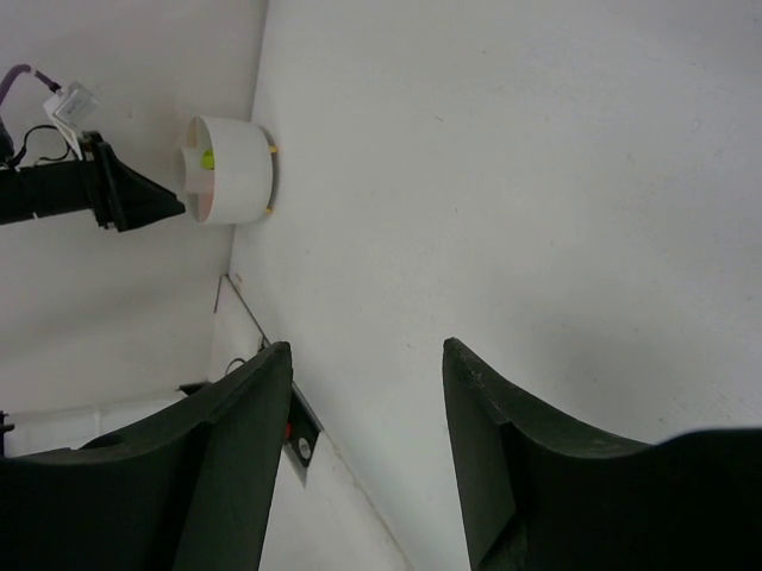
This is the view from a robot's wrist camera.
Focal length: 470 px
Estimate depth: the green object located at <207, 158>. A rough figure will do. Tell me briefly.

Somewhere near 0.61 m.

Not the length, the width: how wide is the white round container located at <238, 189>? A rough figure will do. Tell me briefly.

Close to 0.14 m.

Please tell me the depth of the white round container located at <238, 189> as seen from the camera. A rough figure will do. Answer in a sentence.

Its depth is about 0.62 m.

